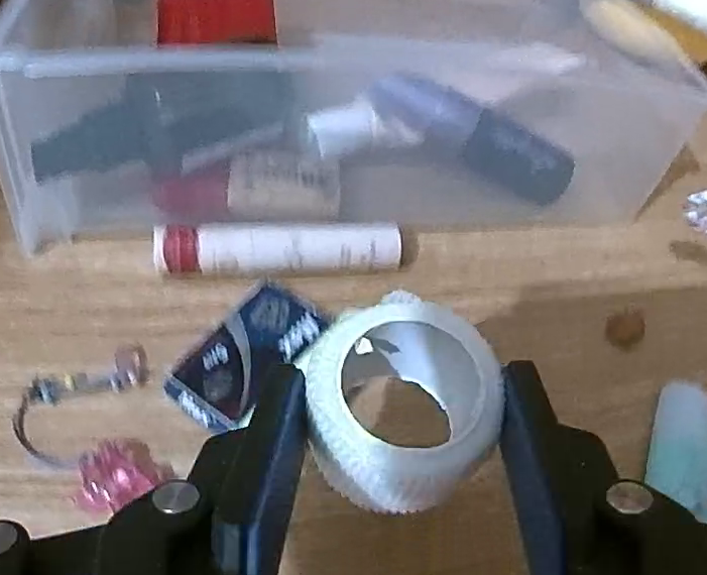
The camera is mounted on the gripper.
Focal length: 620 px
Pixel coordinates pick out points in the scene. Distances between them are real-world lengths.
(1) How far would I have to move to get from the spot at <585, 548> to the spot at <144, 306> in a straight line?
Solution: About 15.9 centimeters.
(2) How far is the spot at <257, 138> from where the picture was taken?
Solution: About 18.3 centimeters.
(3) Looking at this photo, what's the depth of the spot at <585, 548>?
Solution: About 7.0 centimeters.
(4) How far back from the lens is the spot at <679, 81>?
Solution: About 22.2 centimeters.
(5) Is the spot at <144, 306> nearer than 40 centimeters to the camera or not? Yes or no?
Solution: Yes.
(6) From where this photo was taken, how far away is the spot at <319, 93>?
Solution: About 17.3 centimeters.
